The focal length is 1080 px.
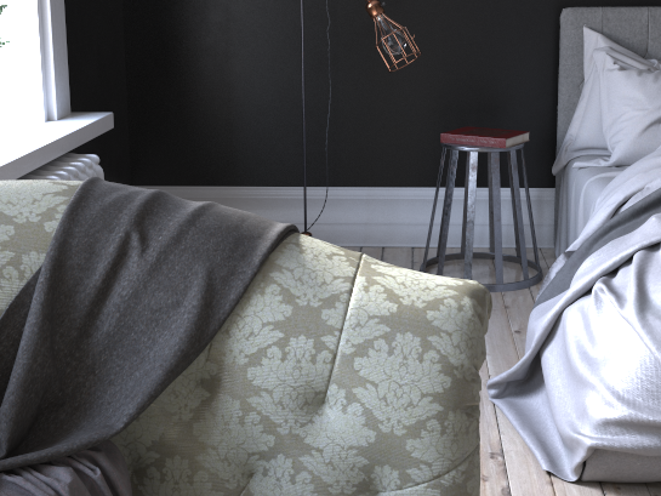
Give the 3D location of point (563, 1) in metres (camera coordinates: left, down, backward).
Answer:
(-1.22, -1.29, -5.54)

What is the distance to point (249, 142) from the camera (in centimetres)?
586

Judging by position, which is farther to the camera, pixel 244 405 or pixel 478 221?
pixel 478 221

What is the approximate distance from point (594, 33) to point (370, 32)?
1167 mm

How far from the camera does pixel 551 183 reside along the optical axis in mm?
5793

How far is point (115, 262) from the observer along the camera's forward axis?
1.79 metres

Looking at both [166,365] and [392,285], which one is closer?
[166,365]

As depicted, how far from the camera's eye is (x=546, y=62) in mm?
5629

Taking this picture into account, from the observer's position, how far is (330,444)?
1.81 m

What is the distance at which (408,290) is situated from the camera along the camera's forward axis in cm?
188

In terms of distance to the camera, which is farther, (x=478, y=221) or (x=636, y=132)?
(x=478, y=221)

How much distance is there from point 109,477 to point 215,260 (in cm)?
39

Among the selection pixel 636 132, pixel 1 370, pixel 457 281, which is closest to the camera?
pixel 1 370

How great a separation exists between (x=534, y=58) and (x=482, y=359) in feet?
13.3

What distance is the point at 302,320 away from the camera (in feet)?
5.99

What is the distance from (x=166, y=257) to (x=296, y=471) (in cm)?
41

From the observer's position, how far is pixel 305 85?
18.9 feet

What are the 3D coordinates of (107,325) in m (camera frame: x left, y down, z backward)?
(0.36, 0.13, -1.77)

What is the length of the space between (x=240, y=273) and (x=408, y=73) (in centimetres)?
403

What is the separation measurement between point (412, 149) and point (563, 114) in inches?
32.4

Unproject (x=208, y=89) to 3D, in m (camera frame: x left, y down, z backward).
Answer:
(0.66, -0.86, -5.80)

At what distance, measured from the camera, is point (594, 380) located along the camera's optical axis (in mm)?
3200

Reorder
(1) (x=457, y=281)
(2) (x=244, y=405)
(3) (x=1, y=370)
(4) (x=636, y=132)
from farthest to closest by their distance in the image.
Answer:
1. (4) (x=636, y=132)
2. (1) (x=457, y=281)
3. (2) (x=244, y=405)
4. (3) (x=1, y=370)
